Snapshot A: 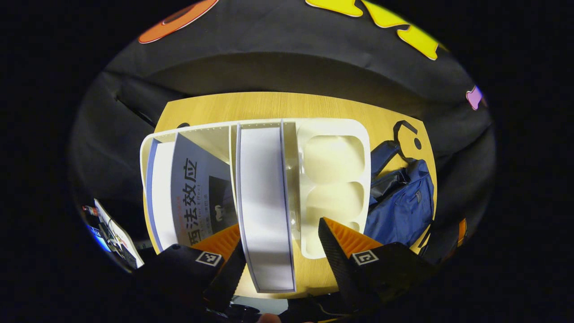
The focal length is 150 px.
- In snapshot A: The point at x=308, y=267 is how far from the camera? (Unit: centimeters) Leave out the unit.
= 26.9
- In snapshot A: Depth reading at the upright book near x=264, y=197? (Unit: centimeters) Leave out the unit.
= 9.4
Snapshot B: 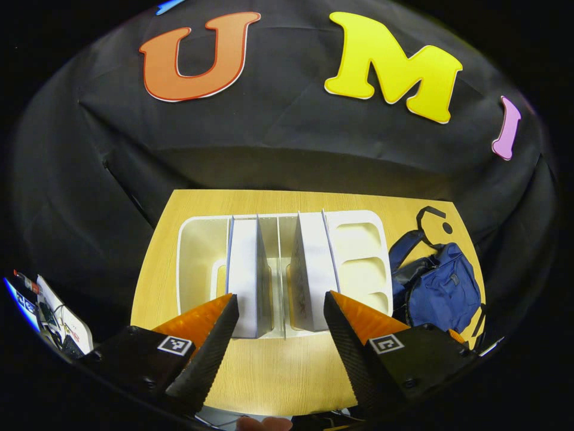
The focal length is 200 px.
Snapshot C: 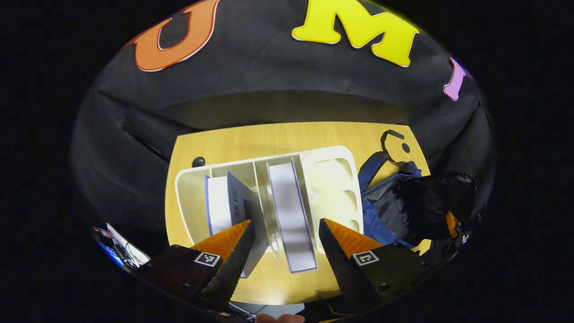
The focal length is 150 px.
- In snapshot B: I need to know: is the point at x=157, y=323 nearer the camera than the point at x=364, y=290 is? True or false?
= false
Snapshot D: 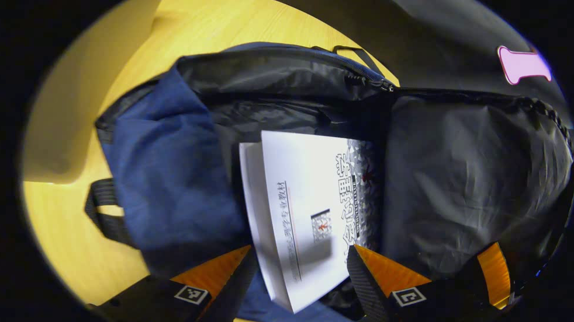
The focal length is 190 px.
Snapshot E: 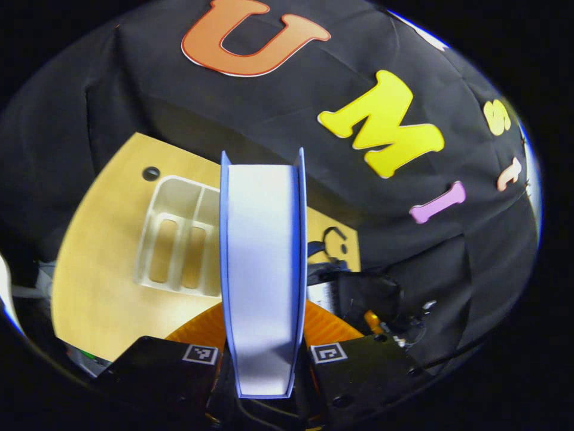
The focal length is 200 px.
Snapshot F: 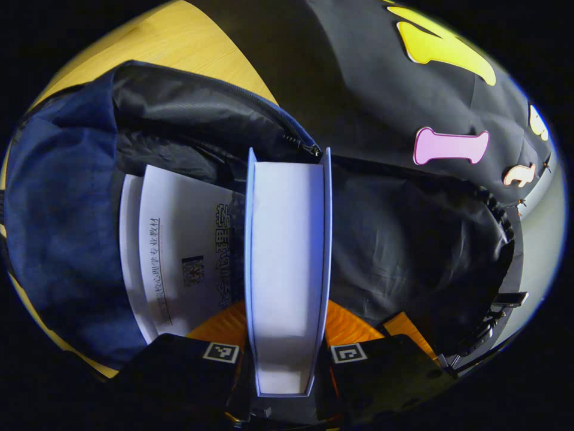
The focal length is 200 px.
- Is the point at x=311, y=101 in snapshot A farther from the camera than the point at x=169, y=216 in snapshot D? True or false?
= true
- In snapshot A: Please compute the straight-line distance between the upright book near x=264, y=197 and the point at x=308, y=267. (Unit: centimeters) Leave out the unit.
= 33.5
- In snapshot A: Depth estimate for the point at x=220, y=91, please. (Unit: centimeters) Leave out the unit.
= 36.1
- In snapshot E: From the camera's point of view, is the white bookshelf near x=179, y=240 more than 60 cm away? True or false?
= false
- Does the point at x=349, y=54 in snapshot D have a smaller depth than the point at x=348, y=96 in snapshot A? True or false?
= true
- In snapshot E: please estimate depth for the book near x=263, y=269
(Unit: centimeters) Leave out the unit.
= 9.0
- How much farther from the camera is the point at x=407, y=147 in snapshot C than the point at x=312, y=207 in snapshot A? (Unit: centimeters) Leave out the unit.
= 29.2
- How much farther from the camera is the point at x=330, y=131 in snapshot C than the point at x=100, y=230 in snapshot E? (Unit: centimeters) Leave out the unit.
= 20.0
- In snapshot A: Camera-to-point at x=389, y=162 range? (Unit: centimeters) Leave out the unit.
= 33.4
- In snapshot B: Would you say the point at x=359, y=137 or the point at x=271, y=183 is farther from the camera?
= point at x=271, y=183
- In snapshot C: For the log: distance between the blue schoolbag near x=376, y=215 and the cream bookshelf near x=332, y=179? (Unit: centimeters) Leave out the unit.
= 23.8
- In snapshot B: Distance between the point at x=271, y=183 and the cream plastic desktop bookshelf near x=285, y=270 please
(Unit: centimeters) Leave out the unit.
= 28.9
